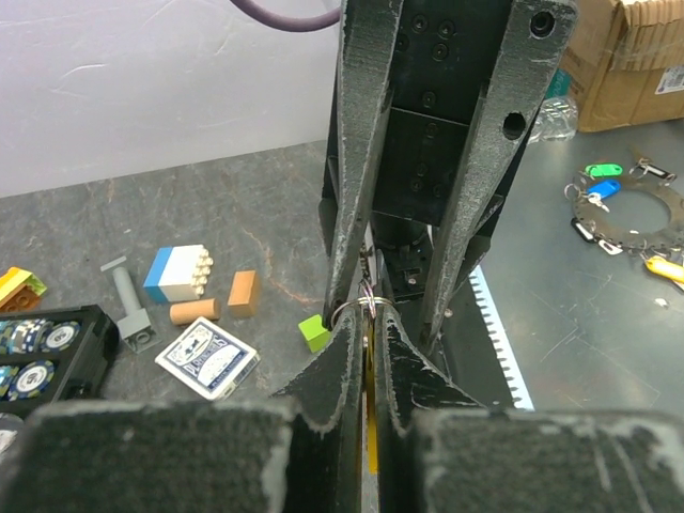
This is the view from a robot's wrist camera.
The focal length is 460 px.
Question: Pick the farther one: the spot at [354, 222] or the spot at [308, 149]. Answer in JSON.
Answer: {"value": "spot at [308, 149]"}

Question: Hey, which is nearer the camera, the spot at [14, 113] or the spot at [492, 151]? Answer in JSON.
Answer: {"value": "spot at [492, 151]"}

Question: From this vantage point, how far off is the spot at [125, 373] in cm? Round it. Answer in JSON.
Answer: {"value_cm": 51}

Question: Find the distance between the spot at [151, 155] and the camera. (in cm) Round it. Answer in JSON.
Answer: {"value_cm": 82}

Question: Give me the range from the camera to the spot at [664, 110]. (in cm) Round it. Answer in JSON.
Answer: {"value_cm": 64}

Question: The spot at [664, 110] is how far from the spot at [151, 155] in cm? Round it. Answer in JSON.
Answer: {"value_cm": 82}

